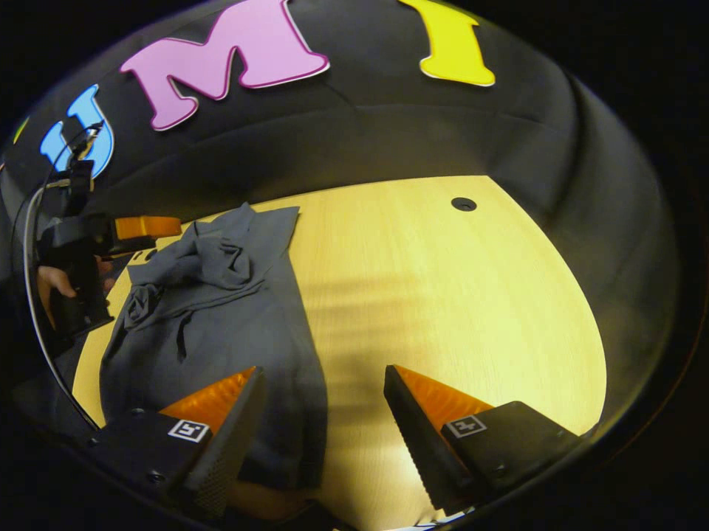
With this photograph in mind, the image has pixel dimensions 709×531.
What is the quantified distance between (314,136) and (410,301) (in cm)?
38.9

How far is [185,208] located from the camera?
537 millimetres

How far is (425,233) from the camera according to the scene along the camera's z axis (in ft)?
1.363

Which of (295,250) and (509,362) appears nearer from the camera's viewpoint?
(509,362)

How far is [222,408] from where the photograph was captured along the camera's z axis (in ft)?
0.258

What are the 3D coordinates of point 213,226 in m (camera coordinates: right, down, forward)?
(-0.371, -0.124, 0.545)

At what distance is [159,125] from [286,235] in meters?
0.398

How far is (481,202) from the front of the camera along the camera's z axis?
46.2 centimetres

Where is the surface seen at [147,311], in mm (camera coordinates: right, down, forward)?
(-407, 104, 329)

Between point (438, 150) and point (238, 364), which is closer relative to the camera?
point (238, 364)

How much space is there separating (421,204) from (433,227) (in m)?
0.089

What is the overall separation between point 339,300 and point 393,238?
165 millimetres

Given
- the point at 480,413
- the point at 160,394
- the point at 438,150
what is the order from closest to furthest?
the point at 480,413 → the point at 160,394 → the point at 438,150

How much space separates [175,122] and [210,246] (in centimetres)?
31.1

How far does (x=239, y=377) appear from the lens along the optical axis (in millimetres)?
115

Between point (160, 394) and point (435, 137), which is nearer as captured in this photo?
point (160, 394)

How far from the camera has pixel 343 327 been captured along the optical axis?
0.303 meters

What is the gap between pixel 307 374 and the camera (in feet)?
0.817

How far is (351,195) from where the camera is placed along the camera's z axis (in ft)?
1.790

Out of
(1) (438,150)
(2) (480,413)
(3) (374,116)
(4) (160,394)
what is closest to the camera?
(2) (480,413)

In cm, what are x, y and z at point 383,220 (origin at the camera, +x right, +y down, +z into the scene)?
(5.9, -10.2, 46.0)

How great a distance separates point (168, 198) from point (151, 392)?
55.5 cm

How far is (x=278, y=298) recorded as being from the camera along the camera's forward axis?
336 millimetres
